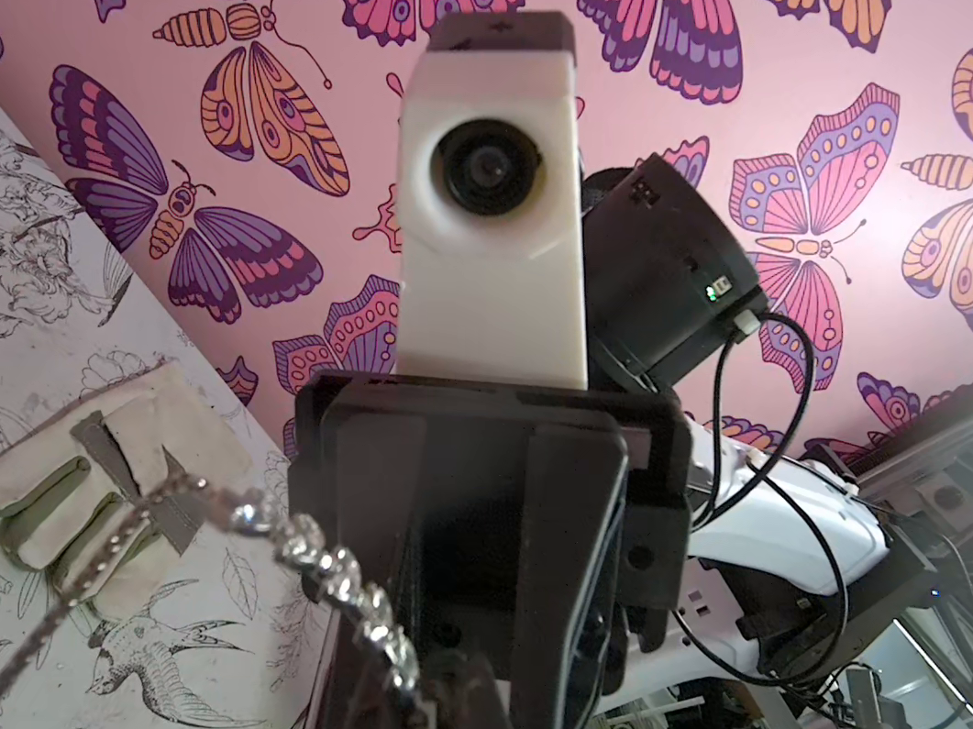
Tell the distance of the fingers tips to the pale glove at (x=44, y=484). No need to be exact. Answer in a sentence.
The gap between the jaw tips and the pale glove at (x=44, y=484) is about 41 cm.
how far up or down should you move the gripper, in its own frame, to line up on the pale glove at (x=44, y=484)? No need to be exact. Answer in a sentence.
For the arm to point straight at the pale glove at (x=44, y=484), its up/down shift in the gripper's own frame is 18 cm down.
